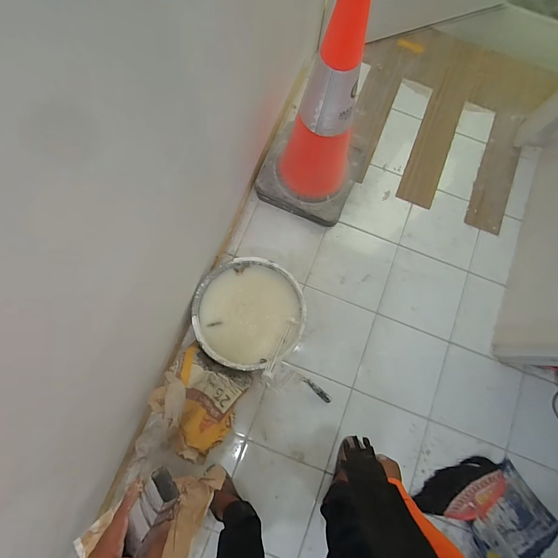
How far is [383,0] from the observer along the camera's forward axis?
213.4 cm

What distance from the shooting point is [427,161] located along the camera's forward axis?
4.909ft

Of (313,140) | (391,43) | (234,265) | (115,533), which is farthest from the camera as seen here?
(391,43)

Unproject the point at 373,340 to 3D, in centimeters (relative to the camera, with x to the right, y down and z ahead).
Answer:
(37.2, 24.2, 126.9)

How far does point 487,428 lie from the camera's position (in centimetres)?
122.3

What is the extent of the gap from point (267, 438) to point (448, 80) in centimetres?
187.1

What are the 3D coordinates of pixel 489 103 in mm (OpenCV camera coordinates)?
(1079, -899, 1645)

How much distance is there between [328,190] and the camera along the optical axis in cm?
126.6

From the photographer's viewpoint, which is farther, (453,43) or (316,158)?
(453,43)

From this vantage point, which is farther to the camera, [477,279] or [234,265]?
[477,279]

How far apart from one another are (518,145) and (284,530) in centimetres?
198.3

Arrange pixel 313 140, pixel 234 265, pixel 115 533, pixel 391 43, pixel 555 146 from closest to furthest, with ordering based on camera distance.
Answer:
pixel 115 533 → pixel 313 140 → pixel 234 265 → pixel 555 146 → pixel 391 43

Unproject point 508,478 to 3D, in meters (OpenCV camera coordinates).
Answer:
(0.827, 0.719, 1.155)

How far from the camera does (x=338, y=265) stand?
4.392 feet

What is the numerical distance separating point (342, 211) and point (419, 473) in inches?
41.12

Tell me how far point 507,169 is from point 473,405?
45.65 inches

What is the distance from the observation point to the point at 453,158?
1.557 meters

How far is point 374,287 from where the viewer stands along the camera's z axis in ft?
4.320

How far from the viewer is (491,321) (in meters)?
1.298

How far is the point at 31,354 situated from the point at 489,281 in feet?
4.904

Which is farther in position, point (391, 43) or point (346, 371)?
point (391, 43)

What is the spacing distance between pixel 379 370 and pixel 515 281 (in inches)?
28.12

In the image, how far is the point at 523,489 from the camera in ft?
3.784
